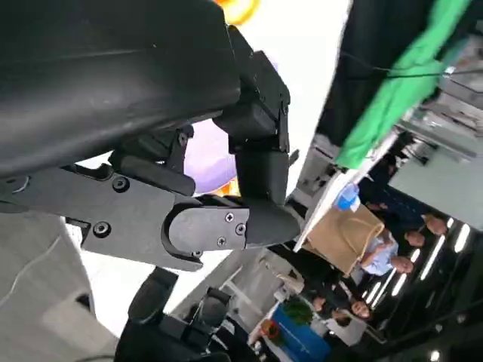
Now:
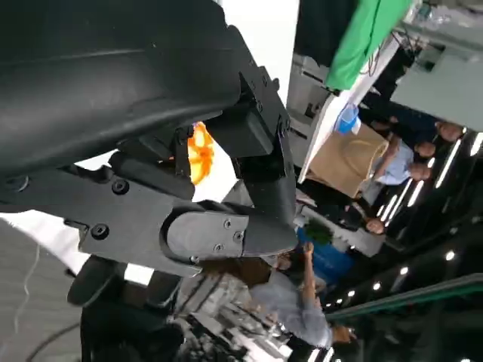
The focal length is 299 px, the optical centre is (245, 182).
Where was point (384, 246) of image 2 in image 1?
[365, 336]
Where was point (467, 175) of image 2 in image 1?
[451, 271]
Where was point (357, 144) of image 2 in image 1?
[354, 222]
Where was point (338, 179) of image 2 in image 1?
[333, 253]
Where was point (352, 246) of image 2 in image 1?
[331, 331]
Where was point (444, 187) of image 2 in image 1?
[428, 281]
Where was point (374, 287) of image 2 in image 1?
out of view
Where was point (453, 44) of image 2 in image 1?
[444, 145]
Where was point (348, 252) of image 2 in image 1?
[326, 337]
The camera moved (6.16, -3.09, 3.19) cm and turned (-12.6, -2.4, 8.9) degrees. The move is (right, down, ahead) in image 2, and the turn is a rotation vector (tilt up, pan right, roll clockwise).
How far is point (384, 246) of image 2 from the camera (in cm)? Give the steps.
In image 1: (365, 336)
Lens distortion: small
Corrected for the turn = (365, 336) rotated by (12.6, 2.4, -8.9) degrees = (386, 243)
Parallax in y = 243 − 246 = -3 px, too small to triangulate
Estimated depth ≈ 548.7 cm
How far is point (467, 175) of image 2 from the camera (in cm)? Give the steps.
In image 1: (451, 271)
Lens distortion: small
Corrected for the turn = (451, 271) rotated by (12.6, 2.4, -8.9) degrees = (470, 171)
Parallax in y = 171 − 175 = -4 px, too small to triangulate
Estimated depth ≈ 409.1 cm
